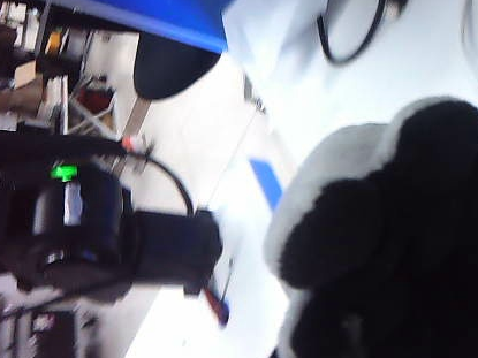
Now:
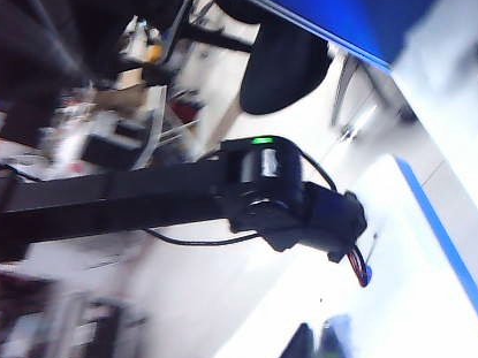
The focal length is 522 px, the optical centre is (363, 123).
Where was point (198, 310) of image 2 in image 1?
[140, 307]
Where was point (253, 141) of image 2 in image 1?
[55, 172]
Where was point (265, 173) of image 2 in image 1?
[65, 218]
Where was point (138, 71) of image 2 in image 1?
[32, 65]
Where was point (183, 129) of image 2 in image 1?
[95, 120]
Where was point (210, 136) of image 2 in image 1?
[125, 125]
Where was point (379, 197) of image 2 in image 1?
[235, 210]
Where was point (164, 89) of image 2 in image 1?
[64, 80]
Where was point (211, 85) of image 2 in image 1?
[120, 68]
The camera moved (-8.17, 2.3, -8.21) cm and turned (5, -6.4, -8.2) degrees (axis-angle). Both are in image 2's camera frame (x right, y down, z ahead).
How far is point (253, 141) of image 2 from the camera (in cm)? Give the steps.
In image 1: (55, 172)
Lens distortion: small
With the camera's turn undone = (55, 172) rotated by (-5, 6.4, 8.2) degrees = (120, 176)
Parallax in x = 120 - 253 = -133 px
Pixels from centre = 120 - 363 = -243 px
Depth = (focal length × move right - pixels from centre × move ahead) / parallax = (522 × (-8.17) - (-243) × (-8.21)) / (-133) = (-4264.74 - 1995.03) / (-133) = -6259.77 / (-133) = 47.1 cm
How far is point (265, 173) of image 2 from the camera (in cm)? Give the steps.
In image 1: (65, 218)
Lens distortion: small
With the camera's turn undone = (65, 218) rotated by (-5, 6.4, 8.2) degrees = (121, 221)
Parallax in x = 121 - 265 = -144 px
Pixels from centre = 121 - 363 = -242 px
Depth = (focal length × move right - pixels from centre × move ahead) / parallax = (522 × (-8.17) - (-242) × (-8.21)) / (-144) = (-4264.74 - 1986.82) / (-144) = -6251.56 / (-144) = 43.4 cm
